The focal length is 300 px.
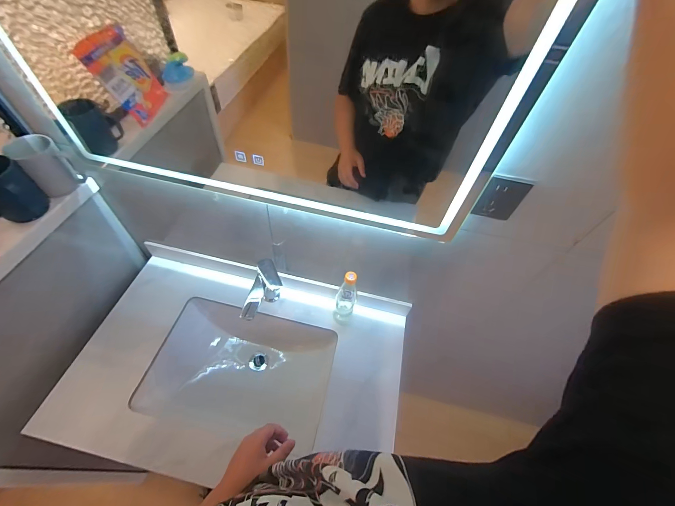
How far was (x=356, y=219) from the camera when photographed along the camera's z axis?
0.62 metres

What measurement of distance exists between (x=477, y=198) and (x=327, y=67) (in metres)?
2.02

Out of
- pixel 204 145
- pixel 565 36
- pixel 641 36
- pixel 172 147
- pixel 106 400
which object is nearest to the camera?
pixel 641 36

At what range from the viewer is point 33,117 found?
59.4 centimetres

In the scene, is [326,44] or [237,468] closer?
[237,468]

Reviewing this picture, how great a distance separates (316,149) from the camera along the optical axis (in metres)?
2.48

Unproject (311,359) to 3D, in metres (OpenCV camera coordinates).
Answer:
(-0.068, 0.278, 0.785)

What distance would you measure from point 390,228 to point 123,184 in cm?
66.4

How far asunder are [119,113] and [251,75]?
176.9 cm

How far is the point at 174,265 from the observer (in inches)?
36.64

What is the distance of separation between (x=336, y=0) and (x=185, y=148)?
151.8 centimetres

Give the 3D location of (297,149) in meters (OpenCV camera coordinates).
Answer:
(-0.333, -0.867, 2.505)

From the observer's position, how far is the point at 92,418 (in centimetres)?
64.3

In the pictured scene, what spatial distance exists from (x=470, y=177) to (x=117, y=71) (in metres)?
0.86

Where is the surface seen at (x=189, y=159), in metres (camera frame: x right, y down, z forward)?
(-0.525, -0.331, 1.060)

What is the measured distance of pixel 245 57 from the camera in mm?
2244

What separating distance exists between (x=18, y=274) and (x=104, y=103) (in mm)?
470

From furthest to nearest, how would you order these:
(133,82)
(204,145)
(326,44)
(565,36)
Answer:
1. (326,44)
2. (204,145)
3. (133,82)
4. (565,36)

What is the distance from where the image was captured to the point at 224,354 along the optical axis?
0.85 meters

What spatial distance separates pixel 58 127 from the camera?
57.0cm

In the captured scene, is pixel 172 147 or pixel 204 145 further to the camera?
pixel 204 145

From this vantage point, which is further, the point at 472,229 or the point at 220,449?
the point at 220,449

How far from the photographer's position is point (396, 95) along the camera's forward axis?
2.553 ft
